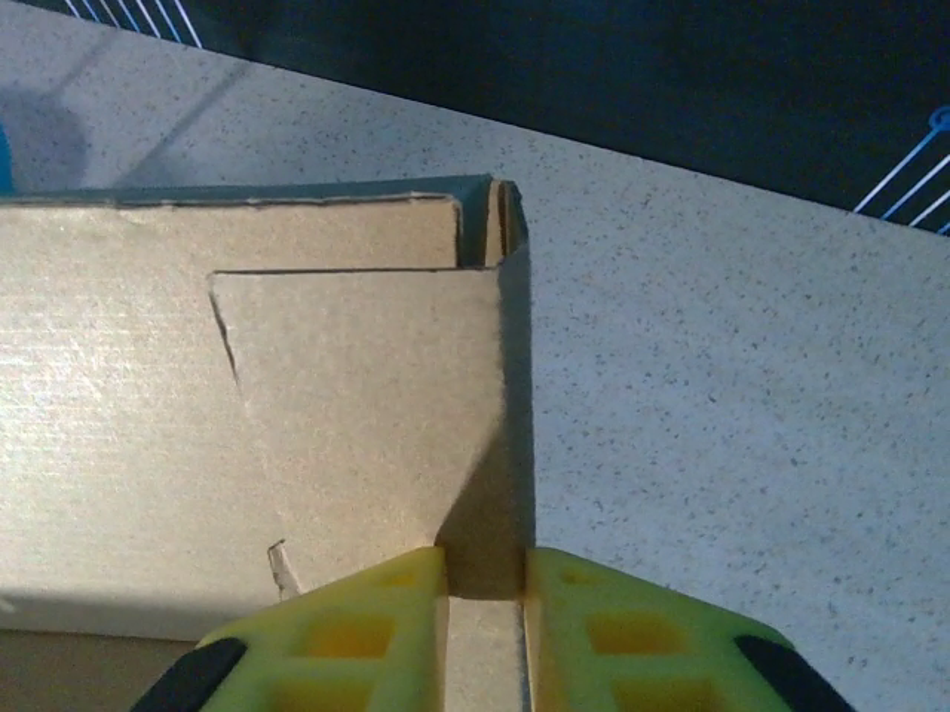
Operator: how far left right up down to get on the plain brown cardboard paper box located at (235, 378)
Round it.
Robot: Move 0.04 m left and 0.03 m up to align with the plain brown cardboard paper box.
